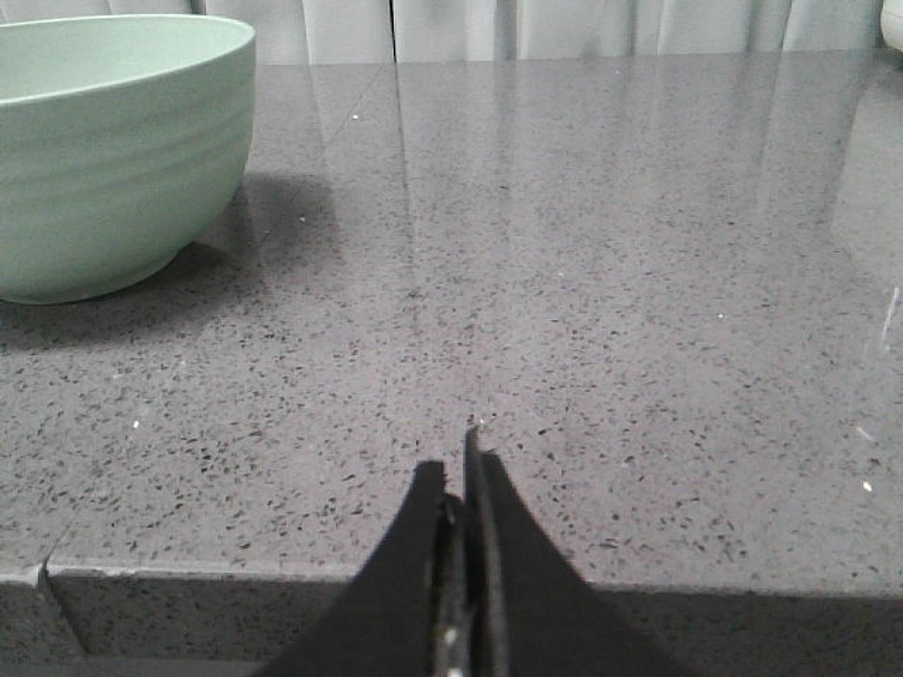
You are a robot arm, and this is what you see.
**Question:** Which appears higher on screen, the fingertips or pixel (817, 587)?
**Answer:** the fingertips

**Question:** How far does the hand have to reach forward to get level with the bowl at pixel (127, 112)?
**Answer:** 5.8 inches

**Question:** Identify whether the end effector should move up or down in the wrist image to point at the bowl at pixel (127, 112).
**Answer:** up

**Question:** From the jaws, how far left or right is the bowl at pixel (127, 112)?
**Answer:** left 4.4 inches

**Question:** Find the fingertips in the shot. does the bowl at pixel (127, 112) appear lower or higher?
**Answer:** higher

